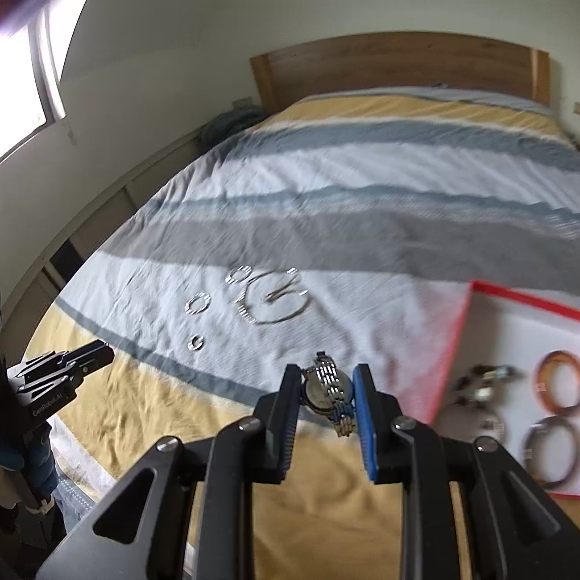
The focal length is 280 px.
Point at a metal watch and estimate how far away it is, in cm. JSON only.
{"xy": [327, 393], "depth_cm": 11.2}
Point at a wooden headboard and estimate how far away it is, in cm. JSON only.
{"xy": [310, 75], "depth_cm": 126.9}
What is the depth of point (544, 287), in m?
0.29
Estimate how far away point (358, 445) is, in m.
0.22
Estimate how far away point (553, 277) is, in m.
0.30
